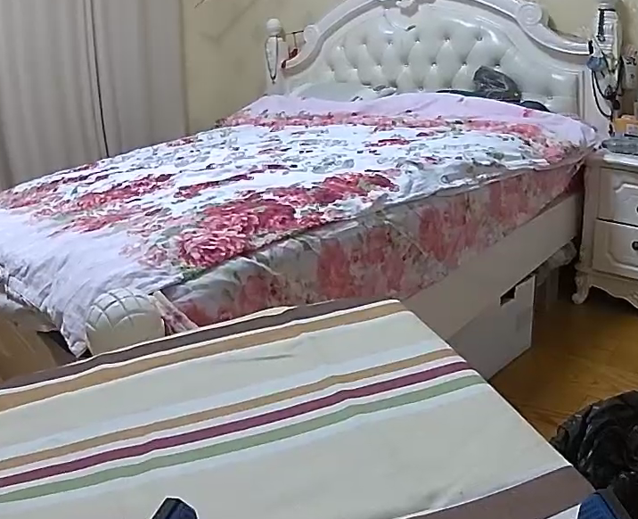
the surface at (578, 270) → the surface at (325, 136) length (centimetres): 100
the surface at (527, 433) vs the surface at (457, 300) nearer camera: surface at (527, 433)
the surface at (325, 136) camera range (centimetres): 181
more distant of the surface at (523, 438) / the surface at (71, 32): surface at (71, 32)
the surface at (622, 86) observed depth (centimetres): 183
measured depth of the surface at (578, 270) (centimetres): 179
